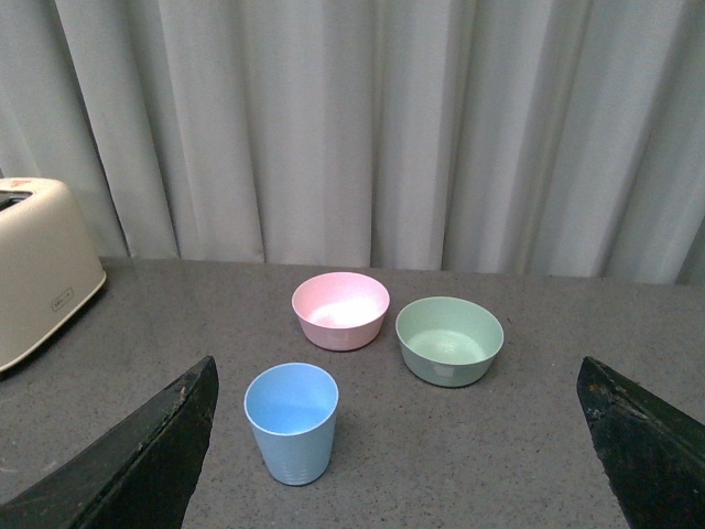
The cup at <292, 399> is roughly 7 cm across.
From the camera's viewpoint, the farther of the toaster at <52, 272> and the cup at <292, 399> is the toaster.
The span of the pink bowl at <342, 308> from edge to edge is 11 cm.
